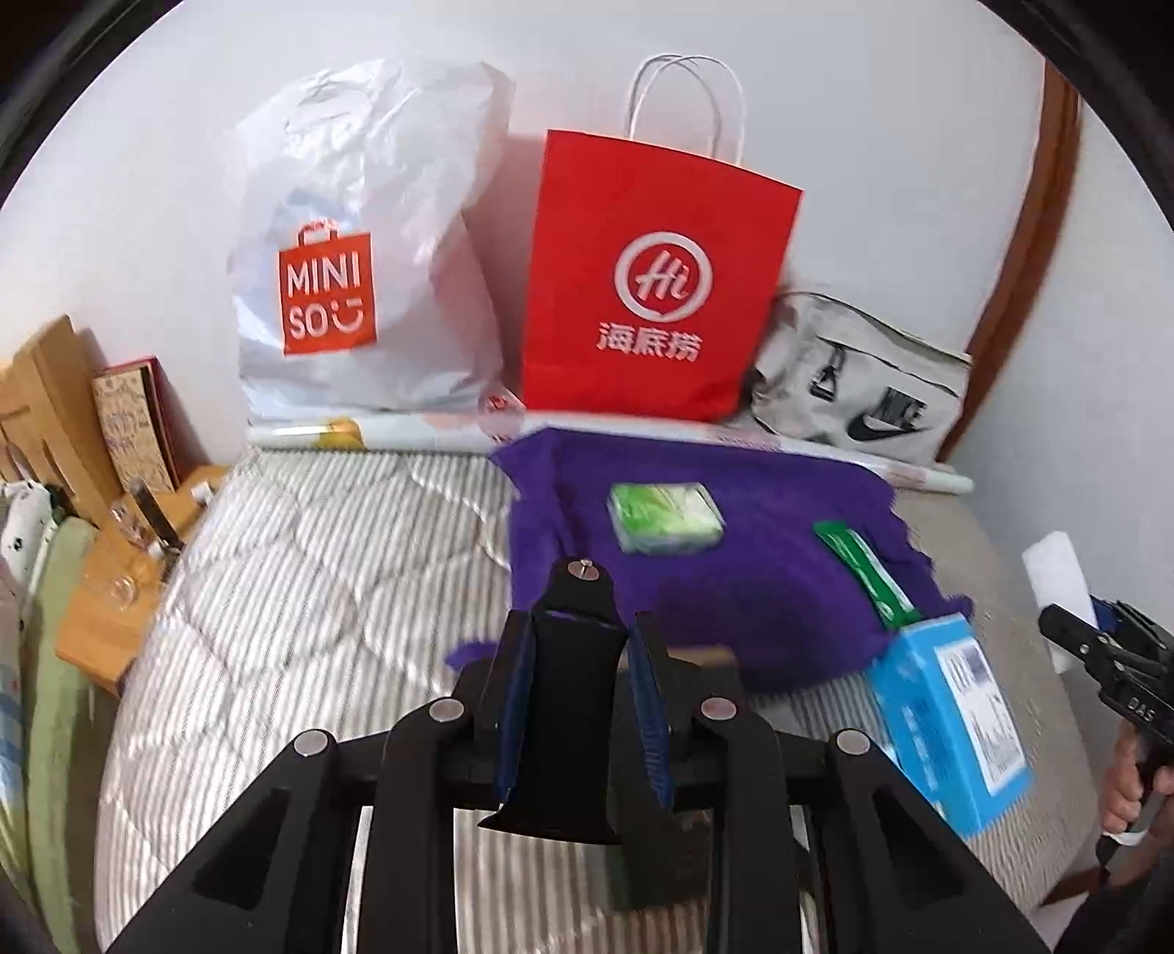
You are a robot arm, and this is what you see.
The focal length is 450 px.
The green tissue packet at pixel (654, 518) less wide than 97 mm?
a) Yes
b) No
a)
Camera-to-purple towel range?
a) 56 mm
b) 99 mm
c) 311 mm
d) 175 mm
c)
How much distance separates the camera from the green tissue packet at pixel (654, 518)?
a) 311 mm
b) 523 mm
a)
